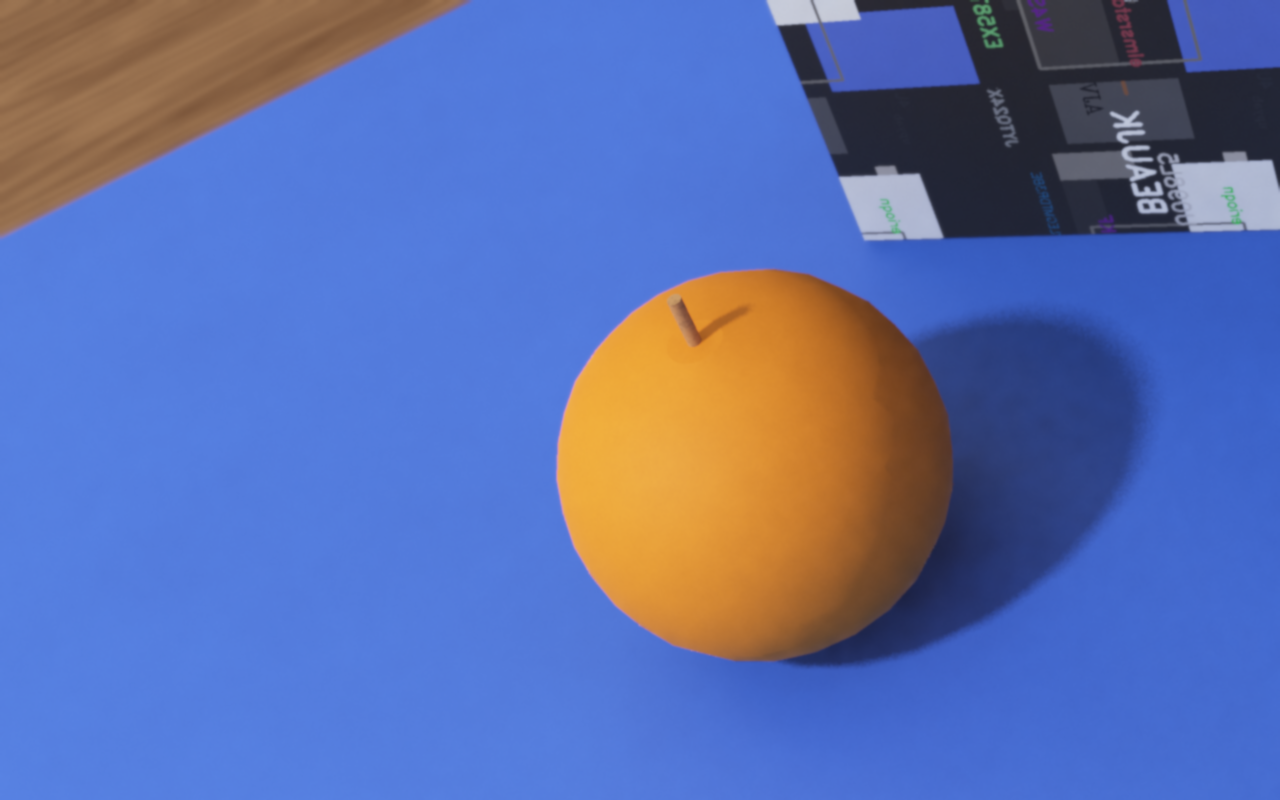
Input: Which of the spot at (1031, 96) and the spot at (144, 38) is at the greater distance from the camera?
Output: the spot at (144, 38)
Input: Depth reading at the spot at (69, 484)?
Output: 0.56 meters
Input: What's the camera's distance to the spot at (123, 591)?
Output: 0.53 meters
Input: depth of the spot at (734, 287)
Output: 0.43 meters
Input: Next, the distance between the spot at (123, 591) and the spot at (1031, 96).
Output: 0.21 meters
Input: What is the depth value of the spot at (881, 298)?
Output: 0.51 meters
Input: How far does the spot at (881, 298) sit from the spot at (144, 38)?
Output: 1.57 meters
